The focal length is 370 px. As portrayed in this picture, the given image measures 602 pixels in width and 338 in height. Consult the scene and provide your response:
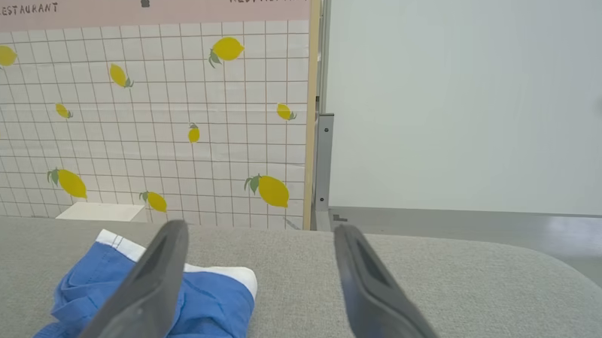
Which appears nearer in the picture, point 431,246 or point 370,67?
point 431,246

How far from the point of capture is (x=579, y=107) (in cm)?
107.1

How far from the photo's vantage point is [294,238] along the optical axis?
476 mm

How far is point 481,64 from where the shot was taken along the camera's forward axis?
1.038 metres

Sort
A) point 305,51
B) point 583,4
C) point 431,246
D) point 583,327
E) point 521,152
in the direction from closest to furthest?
point 583,327, point 431,246, point 305,51, point 583,4, point 521,152

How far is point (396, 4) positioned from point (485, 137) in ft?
1.421

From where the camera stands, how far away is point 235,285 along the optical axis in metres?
0.285

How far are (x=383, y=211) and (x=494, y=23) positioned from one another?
0.574 meters

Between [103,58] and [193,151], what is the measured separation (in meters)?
0.318

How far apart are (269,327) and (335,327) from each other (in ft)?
0.184

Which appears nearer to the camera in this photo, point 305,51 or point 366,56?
point 305,51

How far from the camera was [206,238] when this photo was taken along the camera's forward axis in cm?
46.5

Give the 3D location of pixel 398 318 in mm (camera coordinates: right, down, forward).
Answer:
(20, 31, 78)

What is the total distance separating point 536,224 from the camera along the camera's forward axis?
4.008 ft

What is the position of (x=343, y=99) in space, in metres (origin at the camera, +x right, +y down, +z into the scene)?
(0.113, -0.190, 1.072)

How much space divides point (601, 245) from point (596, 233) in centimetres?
4.7

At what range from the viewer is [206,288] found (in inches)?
10.78

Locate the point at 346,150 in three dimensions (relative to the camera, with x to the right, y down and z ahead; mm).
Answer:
(128, -52, 1123)

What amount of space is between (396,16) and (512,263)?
740 millimetres

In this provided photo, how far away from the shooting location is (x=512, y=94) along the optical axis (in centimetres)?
106.1

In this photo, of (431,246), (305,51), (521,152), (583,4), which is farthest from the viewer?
(521,152)

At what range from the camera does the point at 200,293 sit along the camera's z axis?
0.270m

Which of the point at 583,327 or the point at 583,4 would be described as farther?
the point at 583,4
